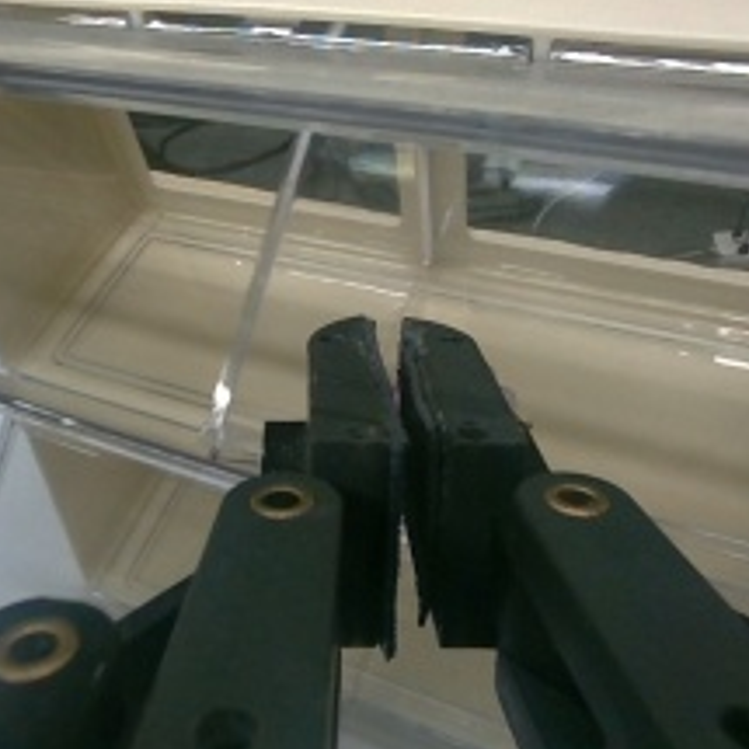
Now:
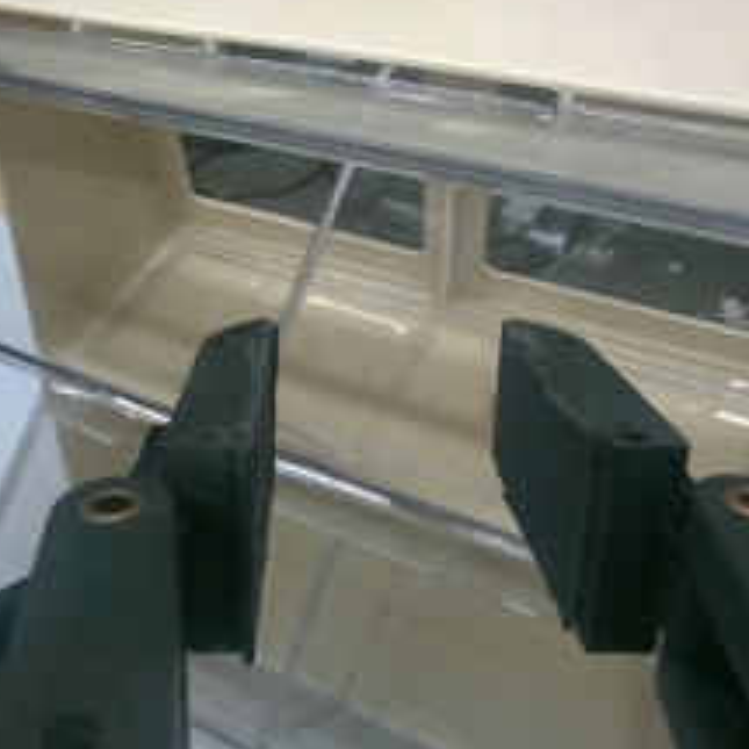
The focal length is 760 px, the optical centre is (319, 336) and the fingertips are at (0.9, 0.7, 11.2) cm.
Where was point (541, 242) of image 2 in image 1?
[527, 188]
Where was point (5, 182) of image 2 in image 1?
out of view
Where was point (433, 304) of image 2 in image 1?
[415, 277]
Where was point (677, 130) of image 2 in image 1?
[672, 70]
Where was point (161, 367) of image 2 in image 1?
[135, 371]
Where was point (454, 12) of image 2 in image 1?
out of view
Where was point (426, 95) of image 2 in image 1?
[385, 52]
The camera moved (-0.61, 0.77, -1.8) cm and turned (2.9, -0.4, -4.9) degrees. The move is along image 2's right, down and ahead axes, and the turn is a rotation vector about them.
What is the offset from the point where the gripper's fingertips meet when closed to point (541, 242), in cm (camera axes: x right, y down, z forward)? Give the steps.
In image 1: (527, 188)
Lens distortion: small
Corrected for the turn = (527, 188) rotated by (-2.9, 0.4, 4.9) degrees = (541, 246)
Shift in y = 246 - 242 = 4 px, too small to triangulate
Depth by eye ~ 26.5 cm
Right of the camera = (x - centre x) * depth / focal length = (541 - 319) * 26.5 / 760 = 7.7 cm
Down from the camera = (y - centre y) * depth / focal length = (242 - 336) * 26.5 / 760 = -3.3 cm
Offset = (right, down, depth) - fingertips = (7.7, -3.3, 26.5) - (0.9, 0.7, 11.2) = (6.8, -4.0, 15.3) cm
Between the fingers? no
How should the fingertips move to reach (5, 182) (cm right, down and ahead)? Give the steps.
In image 1: out of view, so can't triangulate
Depth by eye ~ 24.7 cm
Right of the camera = (x - centre x) * depth / focal length = (5 - 319) * 24.7 / 760 = -10.2 cm
Down from the camera = (y - centre y) * depth / focal length = (182 - 336) * 24.7 / 760 = -5.0 cm
Offset = (right, down, depth) - fingertips = (-10.2, -5.0, 24.7) - (0.9, 0.7, 11.2) = (-11.1, -5.7, 13.5) cm
Between the fingers? no
